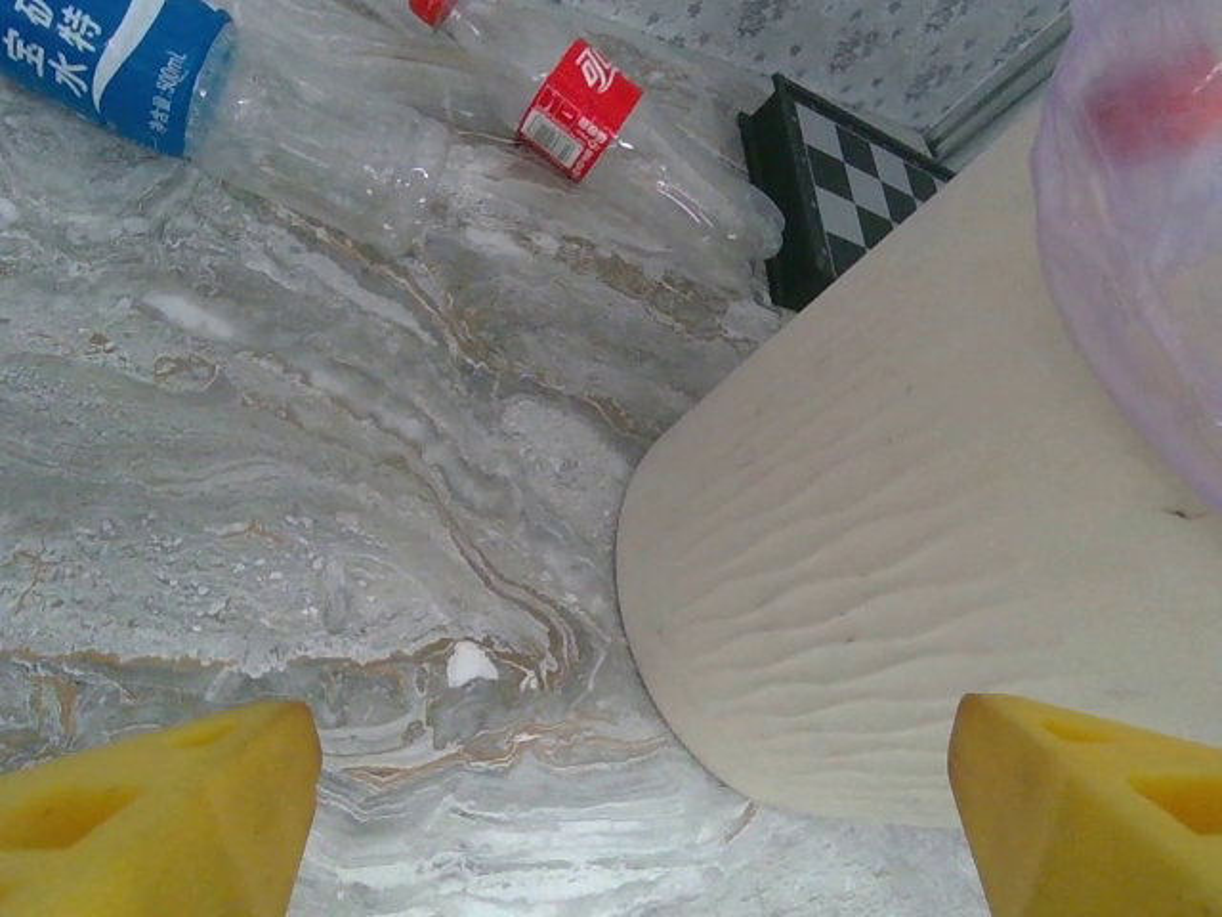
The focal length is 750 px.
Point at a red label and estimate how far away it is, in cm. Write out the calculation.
Location: (583, 104)
Endpoints: (545, 156), (613, 66)
Span in pixels = sqrt((613 - 545)^2 + (156 - 66)^2) = 113 px
Physical span: about 6.0 cm
Distance = focal length * physical span / span in pixels = 750 * 6.0 / 113 = 39.8 cm
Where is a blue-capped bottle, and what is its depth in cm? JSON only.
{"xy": [163, 71], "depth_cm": 27.4}
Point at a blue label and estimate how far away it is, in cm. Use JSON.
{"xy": [121, 62], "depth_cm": 26.9}
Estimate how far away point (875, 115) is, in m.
0.750
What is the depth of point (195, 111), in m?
0.287
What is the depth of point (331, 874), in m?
0.252
